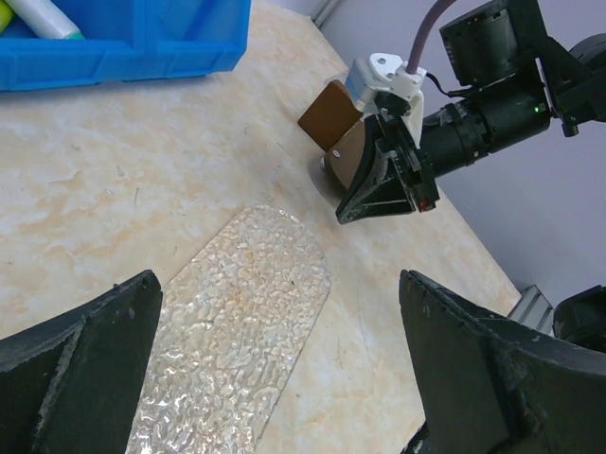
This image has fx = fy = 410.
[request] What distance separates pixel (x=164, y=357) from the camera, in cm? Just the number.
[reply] 26.6
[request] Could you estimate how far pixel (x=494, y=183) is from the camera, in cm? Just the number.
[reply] 79.5
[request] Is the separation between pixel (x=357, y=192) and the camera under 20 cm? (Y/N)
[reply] N
